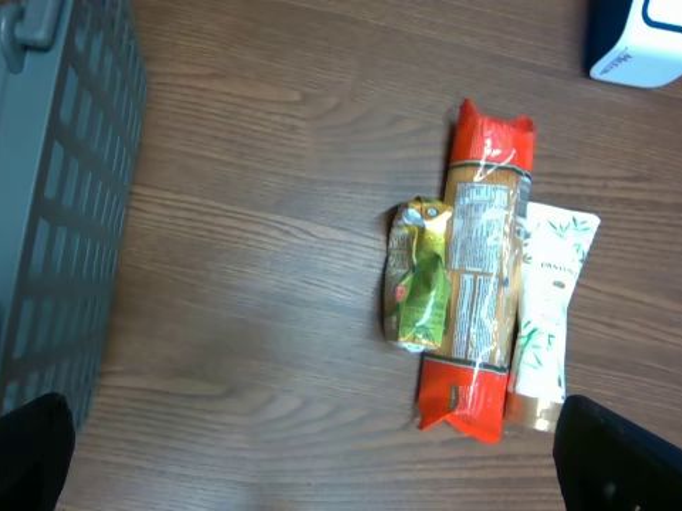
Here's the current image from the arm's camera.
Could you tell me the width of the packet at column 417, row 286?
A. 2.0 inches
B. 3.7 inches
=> A
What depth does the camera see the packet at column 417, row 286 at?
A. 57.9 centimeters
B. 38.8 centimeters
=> B
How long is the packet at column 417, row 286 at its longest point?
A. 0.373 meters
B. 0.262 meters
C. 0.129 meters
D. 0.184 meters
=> C
